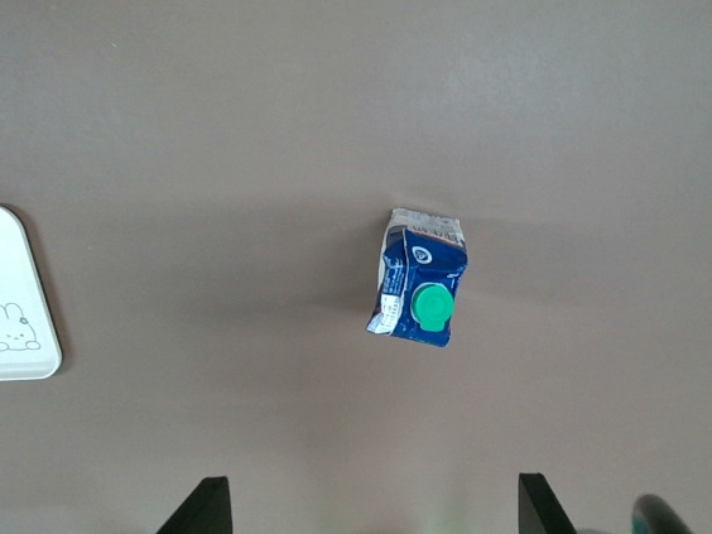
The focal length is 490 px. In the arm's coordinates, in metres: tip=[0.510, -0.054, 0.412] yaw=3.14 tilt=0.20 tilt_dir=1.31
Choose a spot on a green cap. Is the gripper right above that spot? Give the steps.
Green cap: at (418, 294)
Spot straight below the gripper: (404, 295)
Error right in the picture ≈ 0.011 m
Error up in the picture ≈ 0.000 m
Picture right, in the arm's axes = (cos(yaw), sin(yaw)) = (cos(3.14), sin(3.14)) = (-1.000, 0.002)
Picture up, in the arm's axes = (-sin(yaw), cos(yaw)) = (-0.002, -1.000)
Move = error right × picture right + error up × picture up = 0.011 × (-1.000, 0.002) + 0.000 × (-0.002, -1.000) = (-0.011, 0.000) m
New position = tip + move = (0.510, -0.054) + (-0.011, 0.000) = (0.499, -0.054) m
Distance to move = √((-0.011)² + 0.000²) = 0.011 m
Lined up (within 0.02 m)? 0.011 < 0.02, so yes
